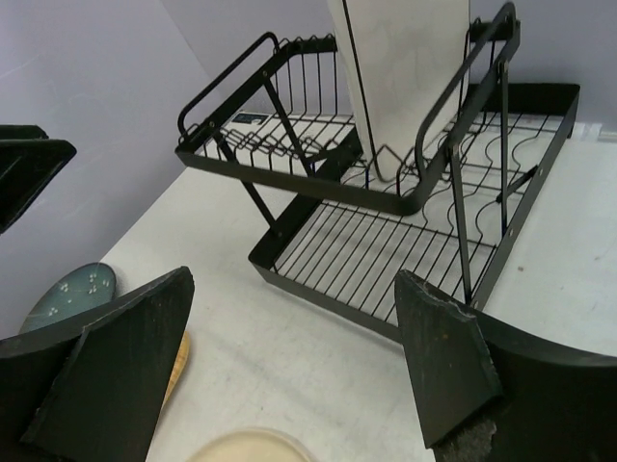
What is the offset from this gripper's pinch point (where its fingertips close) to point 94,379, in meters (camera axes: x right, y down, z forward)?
(-0.041, 0.015, -0.067)

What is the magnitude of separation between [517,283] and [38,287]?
2.764 ft

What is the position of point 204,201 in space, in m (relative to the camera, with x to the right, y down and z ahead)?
(-0.208, -0.070, 0.754)

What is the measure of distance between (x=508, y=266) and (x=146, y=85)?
778 mm

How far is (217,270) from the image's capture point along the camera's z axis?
0.617 m

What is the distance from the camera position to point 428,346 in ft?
0.363

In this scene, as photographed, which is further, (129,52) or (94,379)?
(129,52)

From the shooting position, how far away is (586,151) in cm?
48.3

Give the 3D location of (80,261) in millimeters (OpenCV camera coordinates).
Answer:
(-486, 52, 796)

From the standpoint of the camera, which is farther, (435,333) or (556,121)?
(556,121)

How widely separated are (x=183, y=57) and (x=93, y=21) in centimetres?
19.2

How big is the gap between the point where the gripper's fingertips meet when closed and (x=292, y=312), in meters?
0.370

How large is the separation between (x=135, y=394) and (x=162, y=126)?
0.858 meters

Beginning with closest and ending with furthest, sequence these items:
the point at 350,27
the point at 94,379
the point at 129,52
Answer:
the point at 94,379, the point at 350,27, the point at 129,52

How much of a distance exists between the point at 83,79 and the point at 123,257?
35.1 cm

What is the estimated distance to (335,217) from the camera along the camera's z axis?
1.860 feet

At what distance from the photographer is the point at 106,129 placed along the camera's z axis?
76.8 cm

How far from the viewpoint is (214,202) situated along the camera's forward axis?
73.8 centimetres

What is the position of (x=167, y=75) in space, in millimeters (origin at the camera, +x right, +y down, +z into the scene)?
(-315, -359, 833)

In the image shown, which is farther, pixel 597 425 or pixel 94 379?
pixel 94 379

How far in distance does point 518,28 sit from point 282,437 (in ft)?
1.445

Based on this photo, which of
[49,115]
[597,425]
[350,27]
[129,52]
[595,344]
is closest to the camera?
[597,425]

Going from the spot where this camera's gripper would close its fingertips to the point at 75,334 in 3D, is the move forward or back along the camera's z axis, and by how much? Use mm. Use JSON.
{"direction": "back", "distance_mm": 68}

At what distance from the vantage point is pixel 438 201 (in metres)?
0.509

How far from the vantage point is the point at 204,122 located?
1.314ft

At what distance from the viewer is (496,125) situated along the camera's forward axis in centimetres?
55.8

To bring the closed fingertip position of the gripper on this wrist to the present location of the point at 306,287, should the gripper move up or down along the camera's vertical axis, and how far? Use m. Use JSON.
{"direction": "down", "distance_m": 0.042}
